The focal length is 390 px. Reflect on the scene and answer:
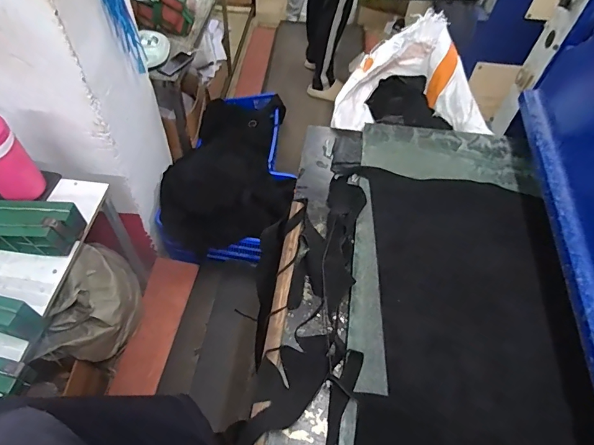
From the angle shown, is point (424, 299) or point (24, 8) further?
point (24, 8)

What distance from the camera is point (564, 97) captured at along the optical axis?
837mm

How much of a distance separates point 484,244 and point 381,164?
0.289 meters

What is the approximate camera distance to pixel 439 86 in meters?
1.008

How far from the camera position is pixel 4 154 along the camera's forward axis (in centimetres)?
105.9

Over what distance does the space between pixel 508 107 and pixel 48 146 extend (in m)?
1.413

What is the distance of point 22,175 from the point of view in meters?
1.126

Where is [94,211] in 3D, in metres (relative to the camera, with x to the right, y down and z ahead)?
(-0.655, -0.035, 1.226)

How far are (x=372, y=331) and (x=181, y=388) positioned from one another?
3.399ft

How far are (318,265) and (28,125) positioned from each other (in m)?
1.144

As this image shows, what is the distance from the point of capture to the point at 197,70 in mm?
2215

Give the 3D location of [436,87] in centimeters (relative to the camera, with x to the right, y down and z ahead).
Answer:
(32.7, -31.7, 101.5)

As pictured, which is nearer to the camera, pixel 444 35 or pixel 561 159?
pixel 561 159

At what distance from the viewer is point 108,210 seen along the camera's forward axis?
1372 millimetres

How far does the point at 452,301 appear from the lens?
715mm

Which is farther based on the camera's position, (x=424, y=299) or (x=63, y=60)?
(x=63, y=60)

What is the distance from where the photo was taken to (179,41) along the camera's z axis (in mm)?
1885

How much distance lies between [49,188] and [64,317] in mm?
435

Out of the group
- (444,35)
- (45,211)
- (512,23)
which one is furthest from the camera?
(512,23)

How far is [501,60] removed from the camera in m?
1.542

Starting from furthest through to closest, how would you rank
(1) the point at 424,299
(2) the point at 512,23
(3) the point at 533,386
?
(2) the point at 512,23, (1) the point at 424,299, (3) the point at 533,386

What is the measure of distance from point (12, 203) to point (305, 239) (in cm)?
94.2

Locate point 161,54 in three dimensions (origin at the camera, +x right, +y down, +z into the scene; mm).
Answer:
(-590, -720, 1727)
